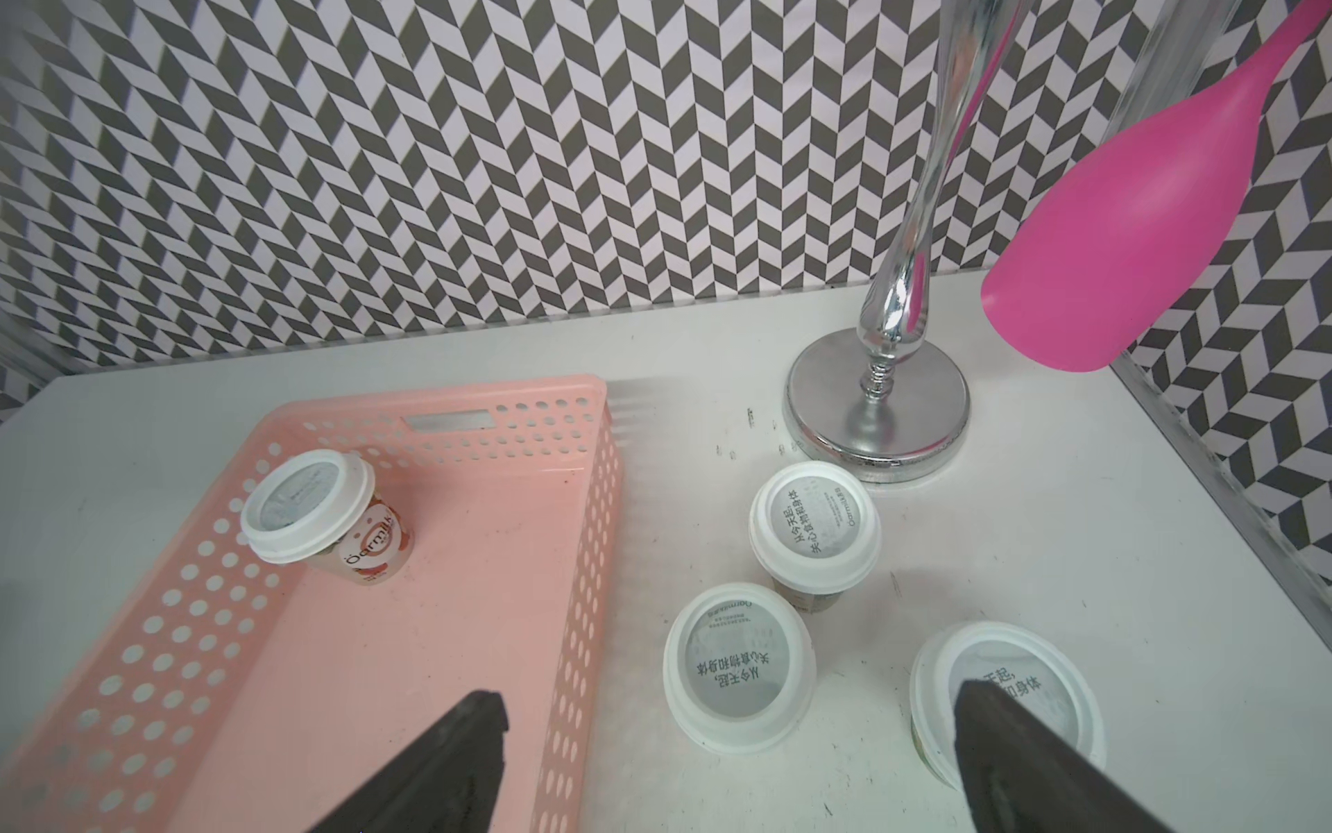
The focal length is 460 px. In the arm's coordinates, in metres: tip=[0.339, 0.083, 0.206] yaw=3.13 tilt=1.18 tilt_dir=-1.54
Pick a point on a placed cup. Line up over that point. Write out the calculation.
Placed cup: pixel (816, 533)
Going straight down, the gripper lands at: (742, 803)
Error right in the image: about 0.050 m
Error up in the image: about 0.107 m
Image right, in the arm's axes = (cos(yaw), sin(yaw)) = (cos(3.13), sin(3.13)) = (-1.000, 0.012)
Image up, in the arm's axes = (-sin(yaw), cos(yaw)) = (-0.012, -1.000)
Move = error right * image right + error up * image up = 0.050 * (-1.000, 0.012) + 0.107 * (-0.012, -1.000) = (-0.051, -0.106) m
Goal = tip + move = (0.339, 0.083) + (-0.051, -0.106) = (0.288, -0.023) m
Distance to move = sqrt((-0.051)^2 + (-0.106)^2) = 0.118 m
Lined up already (within 0.02 m)? 0.118 >= 0.02, so no
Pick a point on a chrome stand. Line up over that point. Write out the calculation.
Chrome stand: pixel (876, 409)
Going straight down, the gripper lands at: (742, 803)
Error right in the image: about 0.119 m
Error up in the image: about 0.233 m
Image right, in the arm's axes = (cos(yaw), sin(yaw)) = (cos(3.13), sin(3.13)) = (-1.000, 0.012)
Image up, in the arm's axes = (-sin(yaw), cos(yaw)) = (-0.012, -1.000)
Move = error right * image right + error up * image up = 0.119 * (-1.000, 0.012) + 0.233 * (-0.012, -1.000) = (-0.122, -0.232) m
Goal = tip + move = (0.339, 0.083) + (-0.122, -0.232) = (0.217, -0.149) m
Distance to move = sqrt((-0.122)^2 + (-0.232)^2) = 0.262 m
Lined up already (within 0.02 m)? 0.262 >= 0.02, so no
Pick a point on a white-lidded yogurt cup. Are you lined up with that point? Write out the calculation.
White-lidded yogurt cup: pixel (737, 663)
Going straight down, the gripper lands at: (742, 803)
Error right in the image: about 0.003 m
Error up in the image: about 0.046 m
Image right, in the arm's axes = (cos(yaw), sin(yaw)) = (cos(3.13), sin(3.13)) = (-1.000, 0.012)
Image up, in the arm's axes = (-sin(yaw), cos(yaw)) = (-0.012, -1.000)
Move = error right * image right + error up * image up = 0.003 * (-1.000, 0.012) + 0.046 * (-0.012, -1.000) = (-0.004, -0.046) m
Goal = tip + move = (0.339, 0.083) + (-0.004, -0.046) = (0.335, 0.037) m
Distance to move = sqrt((-0.004)^2 + (-0.046)^2) = 0.046 m
Lined up (within 0.02 m)? 0.046 >= 0.02, so no
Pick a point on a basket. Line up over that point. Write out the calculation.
Basket: pixel (261, 678)
Going straight down, the gripper lands at: (742, 803)
Error right in the image: about -0.308 m
Error up in the image: about 0.060 m
Image right, in the arm's axes = (cos(yaw), sin(yaw)) = (cos(3.13), sin(3.13)) = (-1.000, 0.012)
Image up, in the arm's axes = (-sin(yaw), cos(yaw)) = (-0.012, -1.000)
Move = error right * image right + error up * image up = -0.308 * (-1.000, 0.012) + 0.060 * (-0.012, -1.000) = (0.307, -0.064) m
Goal = tip + move = (0.339, 0.083) + (0.307, -0.064) = (0.646, 0.019) m
Distance to move = sqrt(0.307^2 + (-0.064)^2) = 0.314 m
Lined up already (within 0.02 m)? 0.314 >= 0.02, so no
